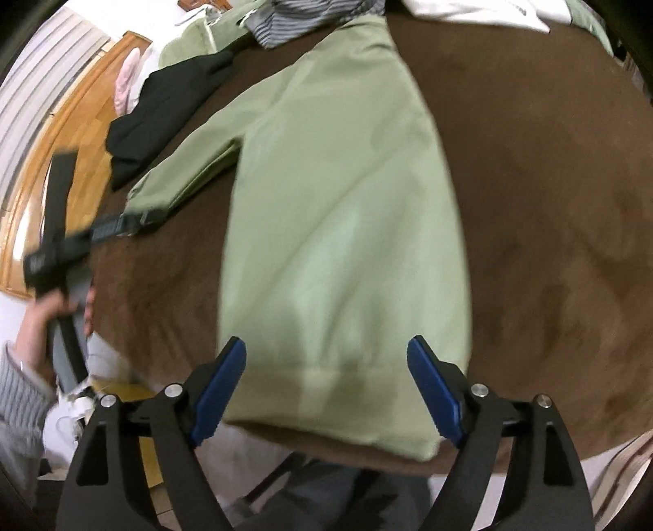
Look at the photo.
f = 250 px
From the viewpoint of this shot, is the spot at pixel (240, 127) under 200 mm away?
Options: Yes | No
No

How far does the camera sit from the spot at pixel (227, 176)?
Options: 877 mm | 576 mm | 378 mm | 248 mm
378 mm

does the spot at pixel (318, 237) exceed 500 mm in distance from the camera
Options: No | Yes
No

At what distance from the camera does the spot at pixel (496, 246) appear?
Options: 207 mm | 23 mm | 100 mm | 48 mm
207 mm

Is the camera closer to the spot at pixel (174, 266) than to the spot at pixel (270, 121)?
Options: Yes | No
No

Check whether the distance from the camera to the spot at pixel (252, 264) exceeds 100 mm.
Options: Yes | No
Yes

